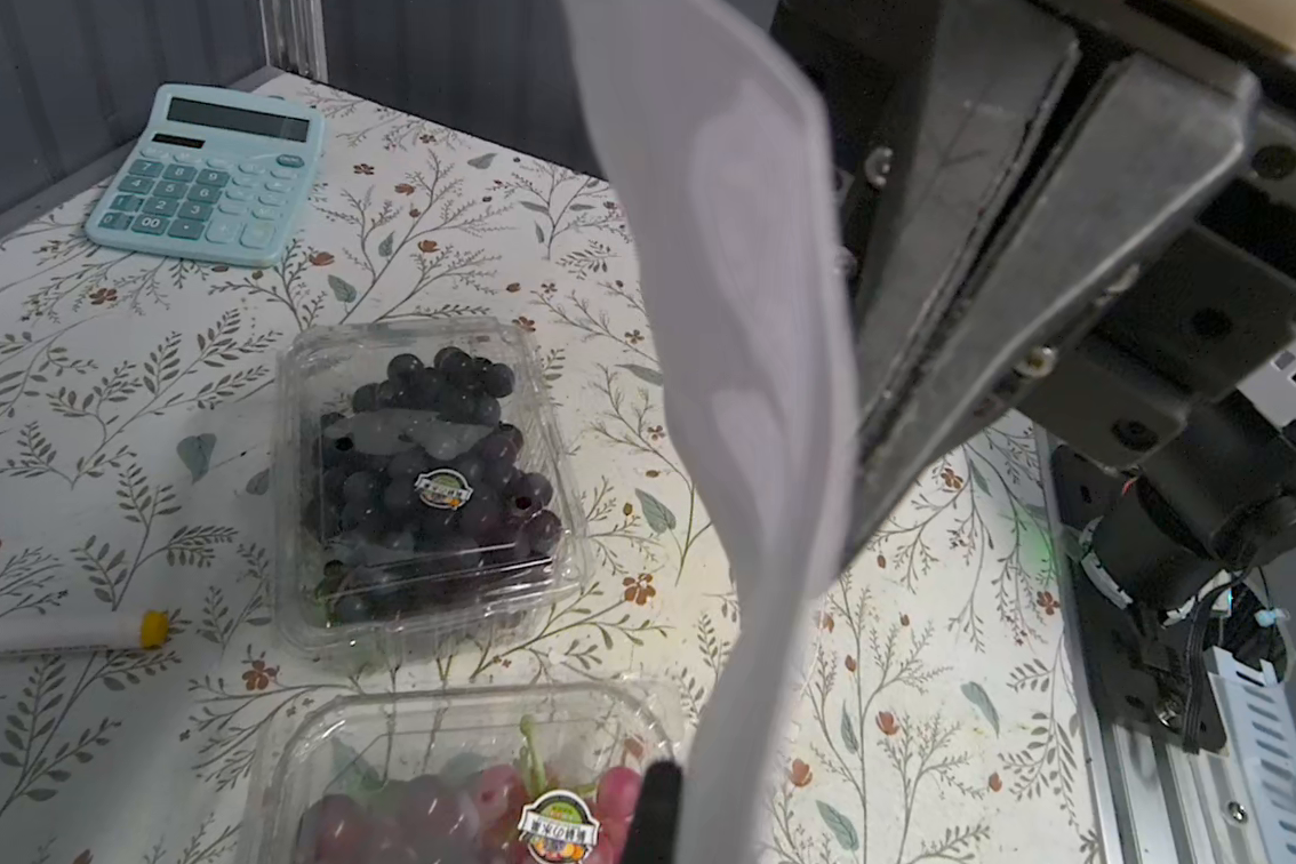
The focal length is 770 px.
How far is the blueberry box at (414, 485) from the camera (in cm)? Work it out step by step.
Real size ≈ 13.0 cm
Edges: (275, 495), (566, 476)
Apparent size = sqrt((566 - 275)^2 + (495 - 476)^2) = 292 px
Distance = focal length * real size / apparent size = 770 * 13.0 / 292 = 34.3 cm
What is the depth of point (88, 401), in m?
0.423
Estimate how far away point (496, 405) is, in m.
0.407
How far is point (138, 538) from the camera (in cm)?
37.7
